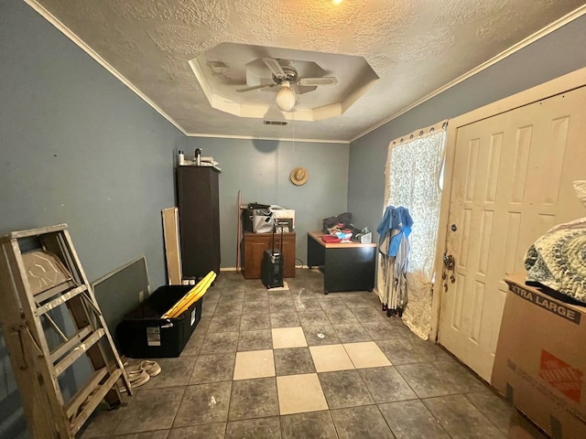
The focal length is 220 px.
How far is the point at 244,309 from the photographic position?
276 cm

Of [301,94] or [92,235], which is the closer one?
[92,235]

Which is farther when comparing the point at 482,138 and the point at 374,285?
the point at 374,285

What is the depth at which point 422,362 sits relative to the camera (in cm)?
190

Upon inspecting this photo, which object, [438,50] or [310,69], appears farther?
[310,69]

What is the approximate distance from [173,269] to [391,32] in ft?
10.8

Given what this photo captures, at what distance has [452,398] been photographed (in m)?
1.56

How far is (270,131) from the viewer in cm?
367

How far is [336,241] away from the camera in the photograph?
331 centimetres

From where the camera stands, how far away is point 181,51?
158 centimetres

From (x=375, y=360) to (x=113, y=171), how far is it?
2698mm

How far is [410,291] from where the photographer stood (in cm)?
248

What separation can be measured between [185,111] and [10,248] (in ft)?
7.59

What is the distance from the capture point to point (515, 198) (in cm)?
147

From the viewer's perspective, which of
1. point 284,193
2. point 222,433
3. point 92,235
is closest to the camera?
point 222,433

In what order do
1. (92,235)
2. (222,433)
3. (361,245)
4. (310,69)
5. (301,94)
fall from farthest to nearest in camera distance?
1. (361,245)
2. (301,94)
3. (310,69)
4. (92,235)
5. (222,433)

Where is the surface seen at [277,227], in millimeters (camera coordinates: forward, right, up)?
(3809, -256, -132)

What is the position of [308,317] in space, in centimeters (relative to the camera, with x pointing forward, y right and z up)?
(259, 17, -113)

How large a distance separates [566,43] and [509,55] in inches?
12.0

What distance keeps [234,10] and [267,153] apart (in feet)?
9.49

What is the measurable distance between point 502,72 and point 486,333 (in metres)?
1.88

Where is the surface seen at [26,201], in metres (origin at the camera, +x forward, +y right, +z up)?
(1.13, -1.35, 0.09)

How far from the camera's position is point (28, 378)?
999 mm
